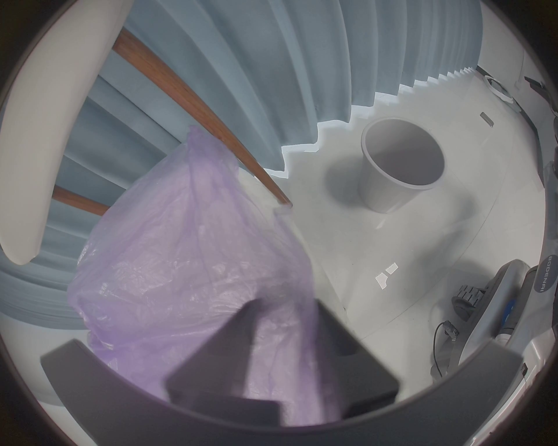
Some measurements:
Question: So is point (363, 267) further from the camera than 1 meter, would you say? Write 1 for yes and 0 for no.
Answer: 0

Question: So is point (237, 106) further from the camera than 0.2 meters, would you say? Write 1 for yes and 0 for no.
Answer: 1

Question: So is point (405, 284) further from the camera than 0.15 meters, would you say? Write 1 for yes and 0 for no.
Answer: 1

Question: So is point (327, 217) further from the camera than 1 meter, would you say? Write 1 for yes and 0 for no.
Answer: 0

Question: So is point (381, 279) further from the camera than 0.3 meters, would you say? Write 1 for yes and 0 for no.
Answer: 1

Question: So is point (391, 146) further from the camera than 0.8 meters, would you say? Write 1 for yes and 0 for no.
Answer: 0

